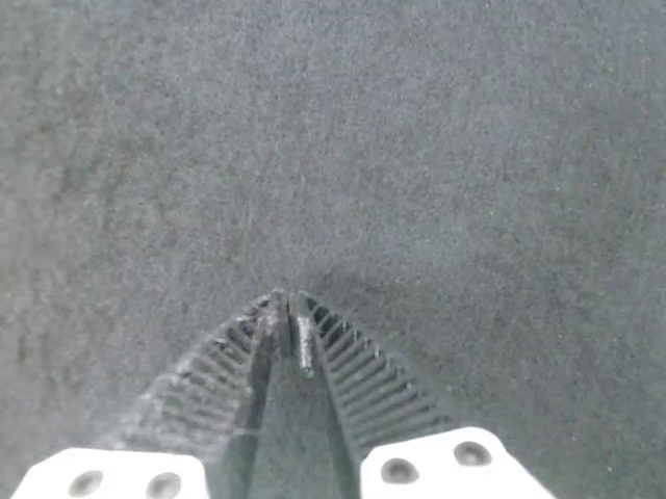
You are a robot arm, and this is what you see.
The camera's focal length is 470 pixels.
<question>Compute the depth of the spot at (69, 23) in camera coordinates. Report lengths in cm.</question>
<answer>About 13.0 cm.</answer>
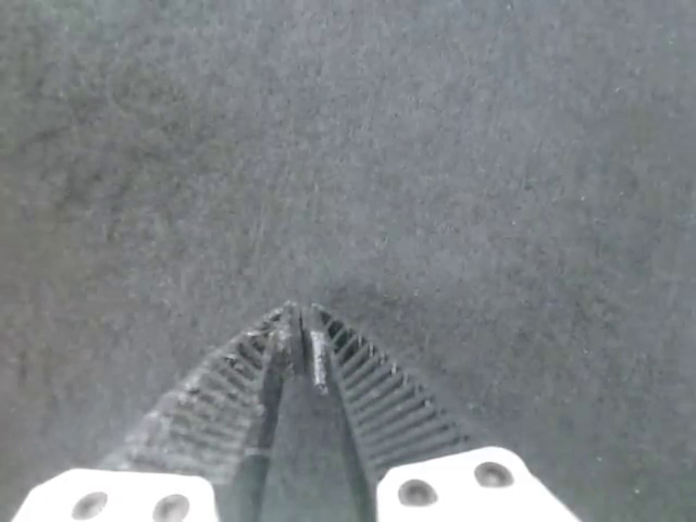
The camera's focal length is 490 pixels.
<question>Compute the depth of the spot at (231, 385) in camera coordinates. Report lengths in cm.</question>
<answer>About 9.6 cm.</answer>
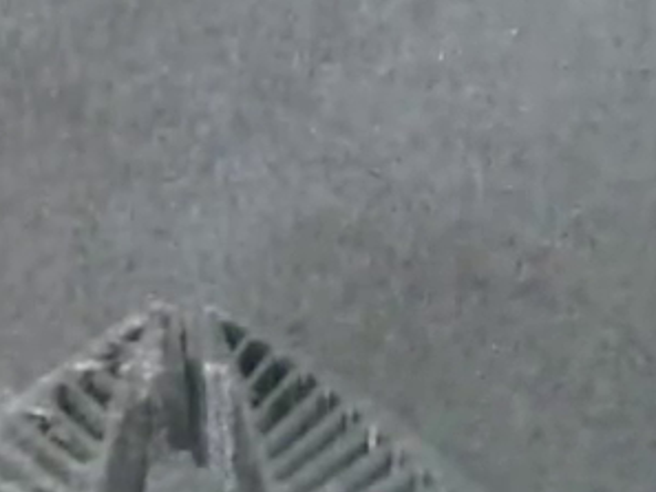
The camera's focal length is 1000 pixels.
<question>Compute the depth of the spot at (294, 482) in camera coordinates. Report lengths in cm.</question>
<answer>About 9.7 cm.</answer>
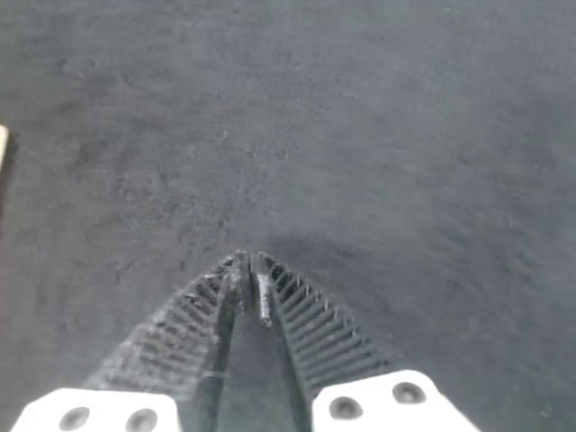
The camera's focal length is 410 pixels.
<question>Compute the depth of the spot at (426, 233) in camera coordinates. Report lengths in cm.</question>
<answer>About 13.6 cm.</answer>
